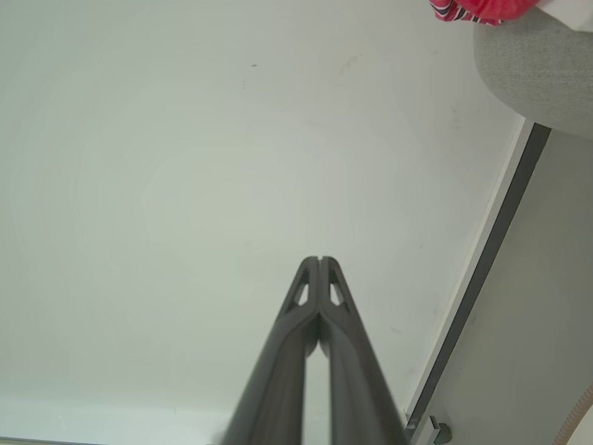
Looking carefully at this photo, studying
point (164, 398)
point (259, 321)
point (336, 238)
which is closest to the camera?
point (336, 238)

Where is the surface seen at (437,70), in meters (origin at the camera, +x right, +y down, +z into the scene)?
(0.254, -0.276, 0.542)

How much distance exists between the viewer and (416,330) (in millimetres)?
814

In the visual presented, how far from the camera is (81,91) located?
0.577m

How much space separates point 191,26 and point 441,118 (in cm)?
47.0

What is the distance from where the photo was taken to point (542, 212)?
0.581 meters

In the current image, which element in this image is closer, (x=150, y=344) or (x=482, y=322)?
(x=482, y=322)

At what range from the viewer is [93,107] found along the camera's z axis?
58.9 centimetres

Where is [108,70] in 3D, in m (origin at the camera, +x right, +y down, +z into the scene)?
(-0.325, -0.263, 0.562)

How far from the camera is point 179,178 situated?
64.5cm

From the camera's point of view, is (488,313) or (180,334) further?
(180,334)

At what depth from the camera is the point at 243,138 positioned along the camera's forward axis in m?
0.606

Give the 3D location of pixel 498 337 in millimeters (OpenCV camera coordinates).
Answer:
(490, 279, 668)

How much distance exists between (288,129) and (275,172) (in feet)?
0.290

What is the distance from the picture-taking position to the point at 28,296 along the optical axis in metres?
0.772

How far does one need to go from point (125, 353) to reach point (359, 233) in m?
0.738

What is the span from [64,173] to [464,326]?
1.034 m

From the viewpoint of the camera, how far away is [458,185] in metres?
0.631

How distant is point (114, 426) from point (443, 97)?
4.580 feet

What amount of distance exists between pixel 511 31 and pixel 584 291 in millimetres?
480

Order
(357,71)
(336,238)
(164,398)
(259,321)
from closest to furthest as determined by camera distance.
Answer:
1. (357,71)
2. (336,238)
3. (259,321)
4. (164,398)

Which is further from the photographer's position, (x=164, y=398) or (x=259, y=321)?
(x=164, y=398)

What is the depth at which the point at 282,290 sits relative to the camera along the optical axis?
762 mm
